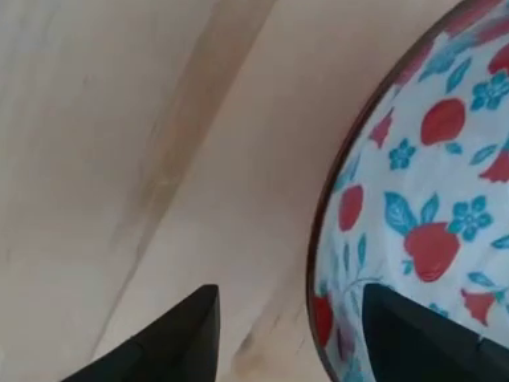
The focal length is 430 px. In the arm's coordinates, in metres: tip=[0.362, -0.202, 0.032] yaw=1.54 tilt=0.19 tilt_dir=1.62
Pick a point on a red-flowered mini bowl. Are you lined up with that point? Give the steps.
Red-flowered mini bowl: pixel (497, 208)
Spot straight below the gripper: (263, 252)
Offset right in the picture ≈ 0.076 m
Offset up in the picture ≈ 0.014 m
Picture right, in the arm's axes = (cos(yaw), sin(yaw)) = (cos(1.54), sin(1.54)) = (0.031, 1.000)
Picture up, in the arm's axes = (-sin(yaw), cos(yaw)) = (-1.000, 0.031)
Move = offset right × picture right + offset up × picture up = 0.076 × (0.031, 1.000) + 0.014 × (-1.000, 0.031) = (-0.012, 0.076) m
Target = tip + move = (0.362, -0.202) + (-0.012, 0.076) = (0.350, -0.126) m
Length of the move = √((-0.012)² + 0.076²) = 0.077 m
Lined up (within 0.02 m)? 0.077 ≥ 0.02, so no
